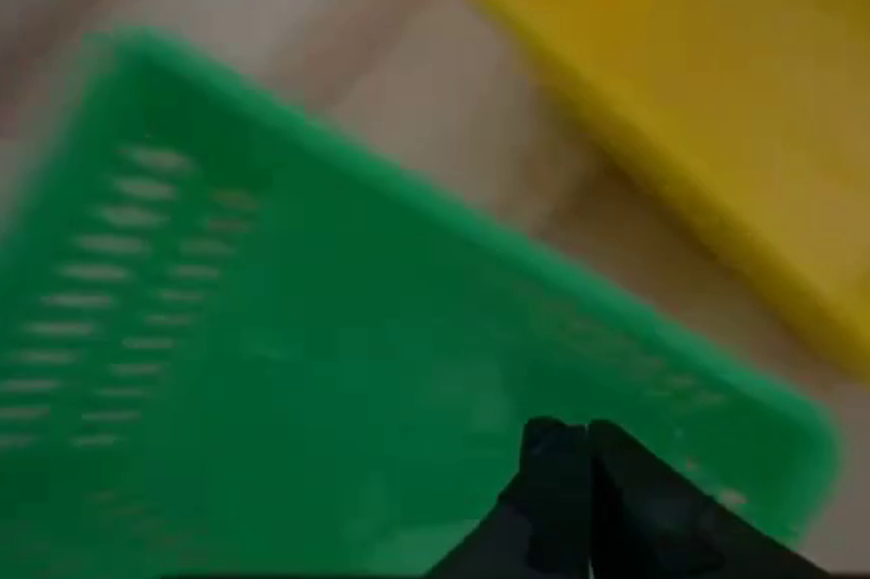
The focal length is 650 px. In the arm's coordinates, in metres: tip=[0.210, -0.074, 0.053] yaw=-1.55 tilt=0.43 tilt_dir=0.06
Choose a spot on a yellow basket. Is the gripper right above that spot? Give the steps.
Yellow basket: pixel (847, 160)
Where the gripper would land: (575, 433)
Error right in the picture ~ 0.071 m
Error up in the picture ~ 0.072 m
Picture right, in the arm's axes = (cos(yaw), sin(yaw)) = (cos(-1.55), sin(-1.55)) = (0.021, -1.000)
Picture up, in the arm's axes = (-sin(yaw), cos(yaw)) = (1.000, 0.021)
Move = error right * picture right + error up * picture up = 0.071 * (0.021, -1.000) + 0.072 * (1.000, 0.021) = (0.073, -0.069) m
New position = tip + move = (0.210, -0.074) + (0.073, -0.069) = (0.283, -0.143) m
Distance to move = sqrt(0.073**2 + (-0.069)**2) = 0.100 m
Lined up (within 0.02 m)? 0.100 >= 0.02, so no
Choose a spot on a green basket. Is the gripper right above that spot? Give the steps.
Green basket: pixel (291, 398)
Where the gripper would land: (575, 433)
Error right in the picture ~ -0.080 m
Error up in the picture ~ 0.009 m
Picture right, in the arm's axes = (cos(yaw), sin(yaw)) = (cos(-1.55), sin(-1.55)) = (0.021, -1.000)
Picture up, in the arm's axes = (-sin(yaw), cos(yaw)) = (1.000, 0.021)
Move = error right * picture right + error up * picture up = -0.080 * (0.021, -1.000) + 0.009 * (1.000, 0.021) = (0.007, 0.080) m
New position = tip + move = (0.210, -0.074) + (0.007, 0.080) = (0.217, 0.006) m
Distance to move = sqrt(0.007**2 + 0.080**2) = 0.080 m
Lined up (within 0.02 m)? 0.080 >= 0.02, so no
